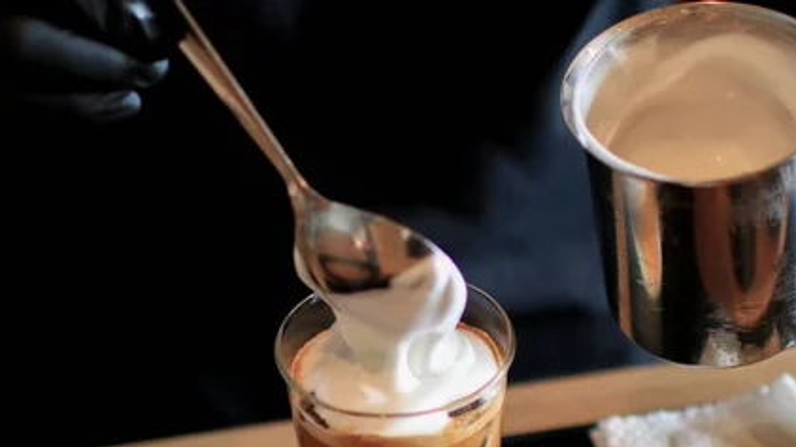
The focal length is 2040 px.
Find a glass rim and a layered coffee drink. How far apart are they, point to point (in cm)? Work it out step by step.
Glass rim: at (400, 413), depth ≈ 69.6 cm
Layered coffee drink: at (398, 434), depth ≈ 70.1 cm
Gap in the image plane ≈ 0.7 cm
Depth gap = 70.1 − 69.6 = 0.5 cm
Total distance = √(gap in the image plane² + depth gap²) = √(0.7² + 0.5²) = 0.9 cm
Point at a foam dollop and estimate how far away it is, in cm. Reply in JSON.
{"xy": [397, 351], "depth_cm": 70.6}
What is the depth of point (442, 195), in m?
0.870
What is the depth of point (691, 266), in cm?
65.3
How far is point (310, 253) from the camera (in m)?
0.693
